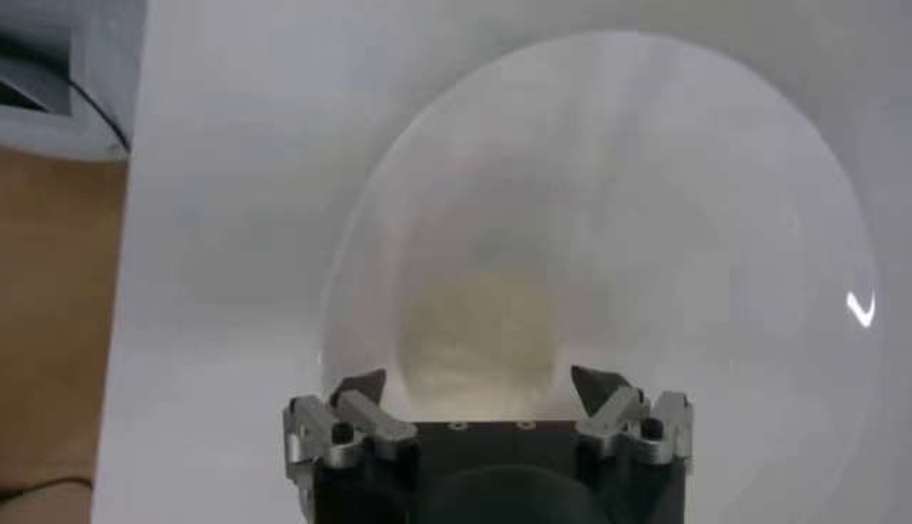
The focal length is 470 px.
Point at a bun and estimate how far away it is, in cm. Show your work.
Position in the image: (479, 331)
Edges: (398, 346), (555, 346)
Apparent span = 555 - 398 = 157 px
Actual span ~ 8.5 cm
Depth = focal length * actual span / apparent span = 470 * 8.5 / 157 = 25.4 cm
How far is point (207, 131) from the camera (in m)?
0.223
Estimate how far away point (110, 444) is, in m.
0.223
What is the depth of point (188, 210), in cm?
22.3
